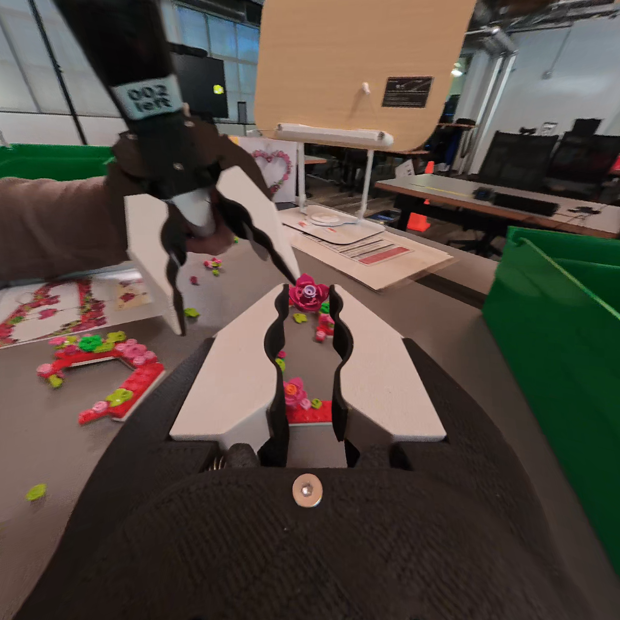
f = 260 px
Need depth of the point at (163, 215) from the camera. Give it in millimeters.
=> 173 mm
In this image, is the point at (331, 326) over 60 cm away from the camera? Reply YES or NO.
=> NO
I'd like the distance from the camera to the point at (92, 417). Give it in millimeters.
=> 175 mm
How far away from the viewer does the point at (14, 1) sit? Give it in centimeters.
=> 381.8 cm
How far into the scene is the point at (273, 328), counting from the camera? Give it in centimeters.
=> 10.1 cm
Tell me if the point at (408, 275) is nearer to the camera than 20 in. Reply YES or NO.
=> YES
